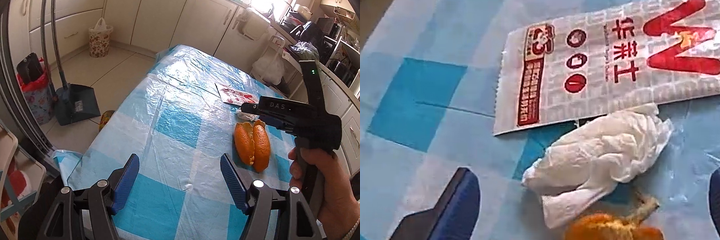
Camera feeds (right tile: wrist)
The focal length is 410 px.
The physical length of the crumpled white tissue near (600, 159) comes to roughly 5.8cm.
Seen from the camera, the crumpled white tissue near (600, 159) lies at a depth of 14.8cm.
